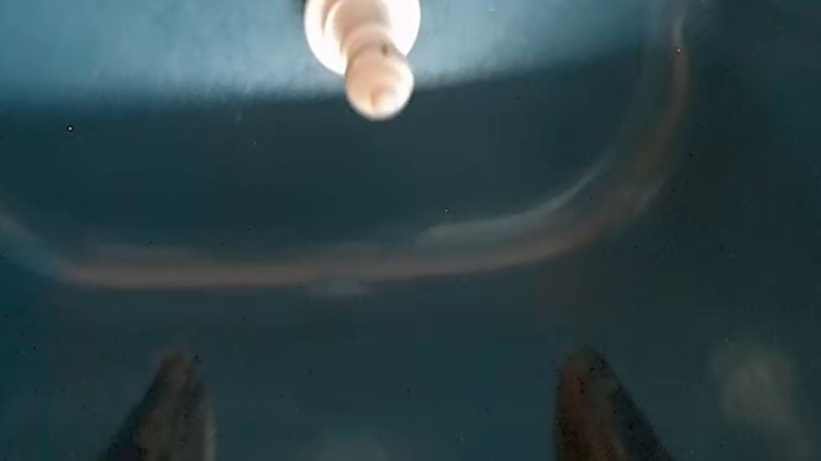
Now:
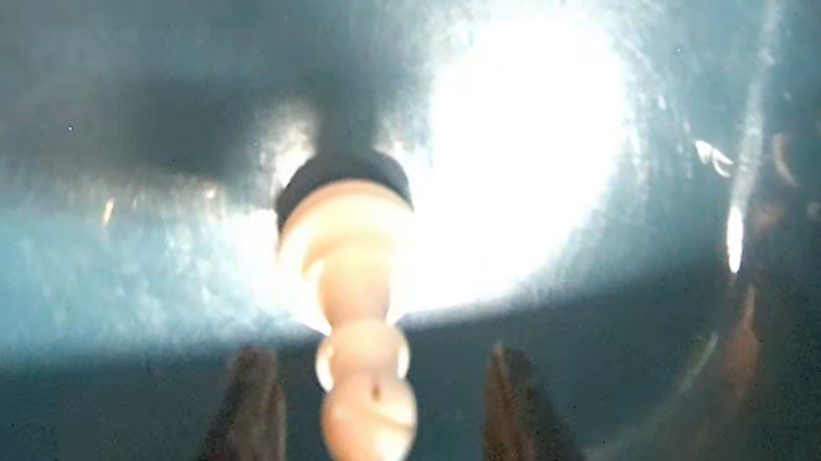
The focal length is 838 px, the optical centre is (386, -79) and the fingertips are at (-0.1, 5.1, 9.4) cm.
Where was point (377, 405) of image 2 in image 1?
[385, 60]
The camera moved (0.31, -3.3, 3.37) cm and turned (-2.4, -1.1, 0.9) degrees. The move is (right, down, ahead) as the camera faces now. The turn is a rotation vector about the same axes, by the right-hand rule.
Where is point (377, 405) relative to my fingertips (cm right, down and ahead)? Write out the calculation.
Same point in image 1: (385, 60)
Lens distortion: small
Without the rotation = (385, 60) rotated by (2.4, 1.1, -0.9) degrees = (403, 24)
Parallax in y = 24 - 405 = -381 px
Pixels from centre = 24 - (-79) = 103 px
Depth = (focal length * move down - pixels from centre * move ahead) / parallax = (838 * (-3.3) - 103 * 3.37) / (-381) = (-2765.4 - 347.11) / (-381) = -3112.51 / (-381) = 8.2 cm
Right of the camera: about -0.1 cm
Down from the camera: about 4.4 cm
Offset = (right, down, depth) - fingertips = (-0.1, 4.4, 8.2) - (-0.1, 5.1, 9.4) = (0.0, -0.7, -1.2) cm
Between the fingers? maybe
